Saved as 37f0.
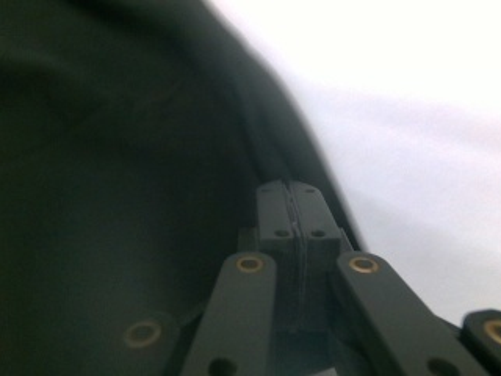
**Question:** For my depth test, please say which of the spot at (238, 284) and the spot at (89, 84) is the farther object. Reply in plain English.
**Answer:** That would be the spot at (89, 84).

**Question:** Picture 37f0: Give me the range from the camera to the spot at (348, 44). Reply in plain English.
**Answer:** 0.177 m or so.

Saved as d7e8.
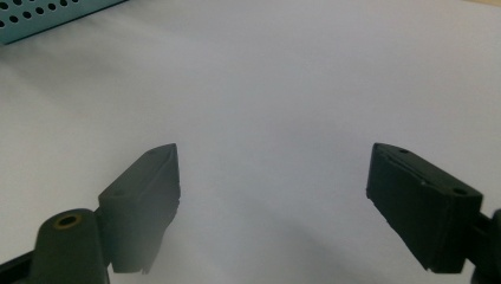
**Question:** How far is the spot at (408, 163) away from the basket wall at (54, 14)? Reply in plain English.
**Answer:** My estimate is 0.438 m.

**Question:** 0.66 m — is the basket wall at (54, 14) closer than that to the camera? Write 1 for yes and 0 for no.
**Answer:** 1

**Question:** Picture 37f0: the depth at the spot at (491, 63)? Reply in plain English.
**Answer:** Maybe 0.162 m.

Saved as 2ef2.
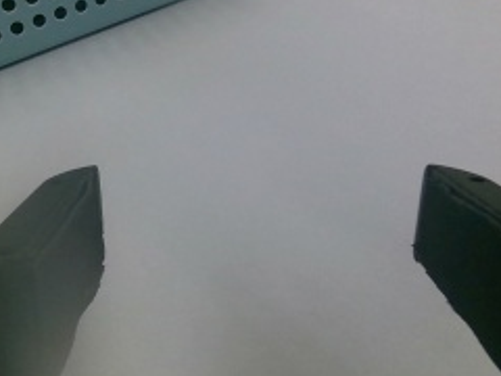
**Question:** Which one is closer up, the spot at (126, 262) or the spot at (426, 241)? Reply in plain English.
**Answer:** Going with the spot at (426, 241).

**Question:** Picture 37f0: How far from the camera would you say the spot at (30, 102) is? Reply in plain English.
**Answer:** Maybe 0.184 m.

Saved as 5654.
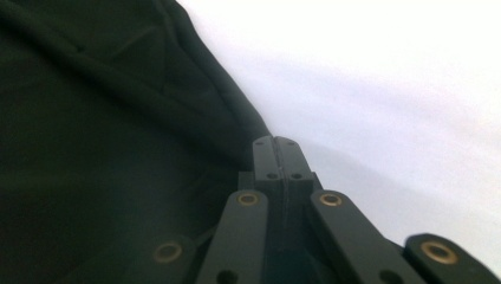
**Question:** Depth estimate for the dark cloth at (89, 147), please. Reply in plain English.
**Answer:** Depth: 0.165 m.

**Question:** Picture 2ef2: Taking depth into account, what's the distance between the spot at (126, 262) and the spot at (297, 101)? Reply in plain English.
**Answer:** Just about 0.132 m.

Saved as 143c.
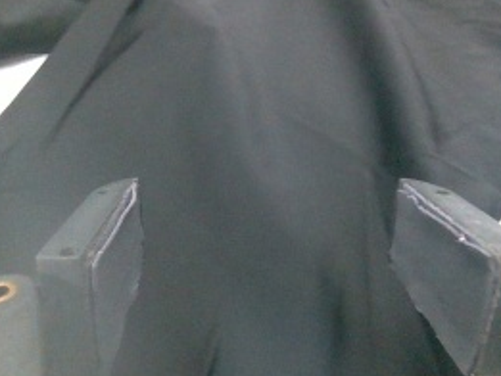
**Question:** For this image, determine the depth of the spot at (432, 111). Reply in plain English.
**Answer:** Around 0.183 m.

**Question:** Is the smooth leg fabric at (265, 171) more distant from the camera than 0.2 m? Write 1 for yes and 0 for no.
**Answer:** 0

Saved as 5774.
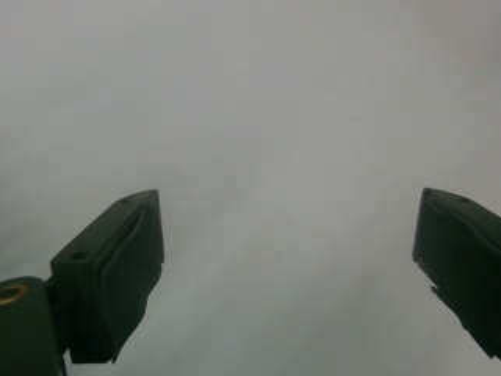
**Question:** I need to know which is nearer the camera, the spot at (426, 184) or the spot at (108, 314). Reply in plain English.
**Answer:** The spot at (108, 314) is the nearer one.

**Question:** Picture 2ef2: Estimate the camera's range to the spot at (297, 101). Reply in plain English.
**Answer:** I'd say 0.257 m.

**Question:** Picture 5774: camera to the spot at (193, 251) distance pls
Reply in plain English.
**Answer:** 0.191 m, roughly.

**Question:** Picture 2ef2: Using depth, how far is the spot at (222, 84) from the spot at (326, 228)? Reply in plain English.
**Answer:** They're about 0.119 m apart.

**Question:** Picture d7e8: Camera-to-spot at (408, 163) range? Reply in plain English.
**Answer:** Looks like 0.081 m.

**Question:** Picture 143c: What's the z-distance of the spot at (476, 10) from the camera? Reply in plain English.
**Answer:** Looks like 0.224 m.

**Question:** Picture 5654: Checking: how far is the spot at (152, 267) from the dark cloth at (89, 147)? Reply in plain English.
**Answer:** That's roughly 0.143 m.

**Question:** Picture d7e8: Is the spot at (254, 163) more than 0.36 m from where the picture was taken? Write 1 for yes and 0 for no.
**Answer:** 0

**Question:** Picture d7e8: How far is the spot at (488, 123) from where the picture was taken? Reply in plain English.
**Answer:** I'd say 0.179 m.

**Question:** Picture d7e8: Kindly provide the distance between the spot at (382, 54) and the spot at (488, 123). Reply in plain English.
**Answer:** I get 0.104 m.

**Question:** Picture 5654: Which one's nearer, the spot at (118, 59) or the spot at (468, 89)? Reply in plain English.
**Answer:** I'd say the spot at (468, 89).

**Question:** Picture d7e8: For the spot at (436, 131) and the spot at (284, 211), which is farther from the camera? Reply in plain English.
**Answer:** the spot at (436, 131)

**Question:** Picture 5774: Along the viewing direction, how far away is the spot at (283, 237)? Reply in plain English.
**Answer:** Looks like 0.201 m.

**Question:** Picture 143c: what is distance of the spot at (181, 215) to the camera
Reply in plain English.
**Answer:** Close to 0.153 m.

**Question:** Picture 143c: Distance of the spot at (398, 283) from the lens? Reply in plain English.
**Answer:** The camera is 0.141 m from the spot at (398, 283).

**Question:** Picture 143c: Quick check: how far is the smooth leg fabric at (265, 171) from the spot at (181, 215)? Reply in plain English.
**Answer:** It comes to 0.037 m.

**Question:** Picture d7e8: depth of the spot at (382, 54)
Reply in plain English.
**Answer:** Roughly 0.242 m from the viewpoint.

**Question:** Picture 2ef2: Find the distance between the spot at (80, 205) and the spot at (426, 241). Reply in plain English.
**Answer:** Close to 0.071 m.

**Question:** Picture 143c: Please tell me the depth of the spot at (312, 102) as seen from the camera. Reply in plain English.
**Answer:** Estimated at 0.186 m.

